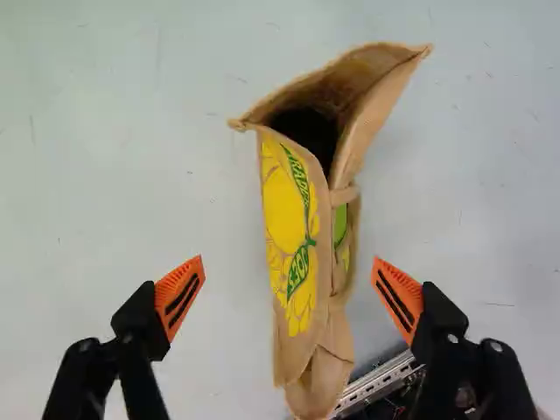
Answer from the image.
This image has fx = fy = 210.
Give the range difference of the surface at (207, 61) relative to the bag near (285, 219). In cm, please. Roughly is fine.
9 cm
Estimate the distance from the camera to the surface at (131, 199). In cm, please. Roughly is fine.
56 cm
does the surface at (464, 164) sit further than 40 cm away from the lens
yes
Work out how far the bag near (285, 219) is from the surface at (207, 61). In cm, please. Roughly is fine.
42 cm
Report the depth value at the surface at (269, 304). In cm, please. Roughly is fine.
58 cm
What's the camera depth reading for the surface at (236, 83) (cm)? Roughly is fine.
50 cm
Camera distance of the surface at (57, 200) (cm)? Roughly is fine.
57 cm
